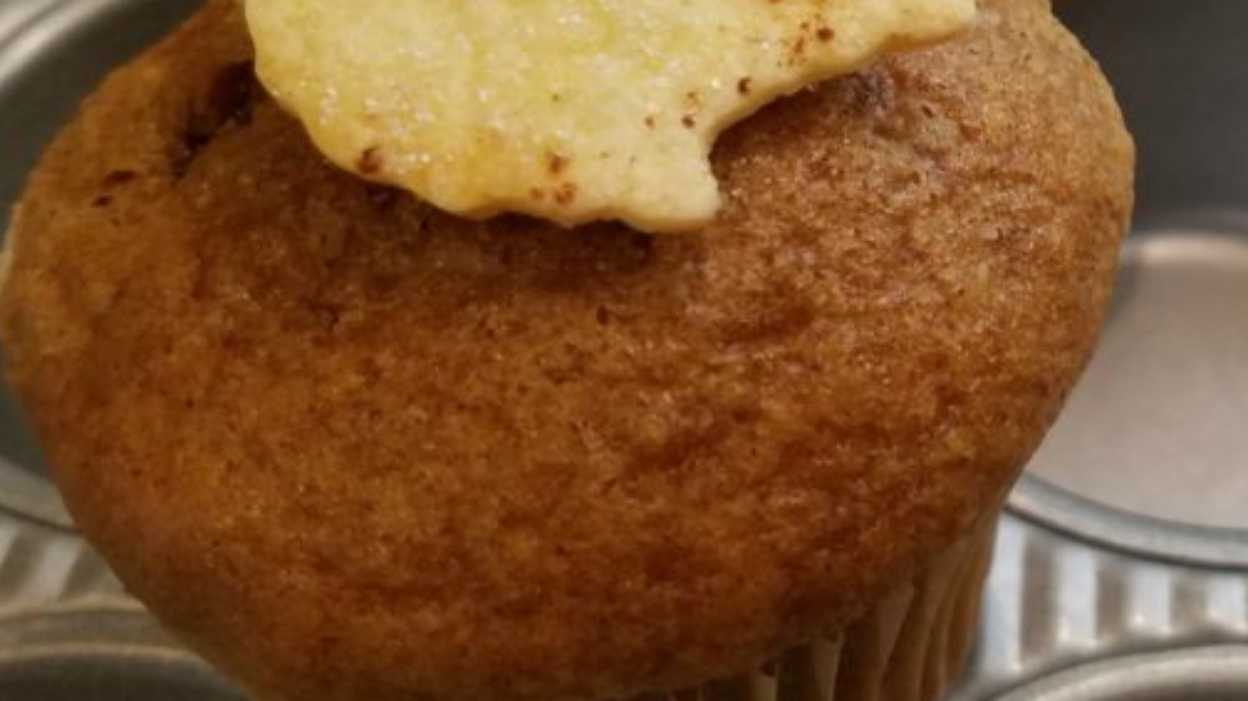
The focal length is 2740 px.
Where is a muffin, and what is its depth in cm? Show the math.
Position in the image: (583, 417)
Edges: (73, 501), (1100, 320)
Size in the image = sqrt((1100 - 73)**2 + (501 - 320)**2) = 1043 px
Real size ~ 6.2 cm
Distance = focal length * real size / size in the image = 2740 * 6.2 / 1043 = 16.3 cm
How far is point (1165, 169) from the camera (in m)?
0.26
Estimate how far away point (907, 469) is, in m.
0.16
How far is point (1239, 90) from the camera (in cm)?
25.6
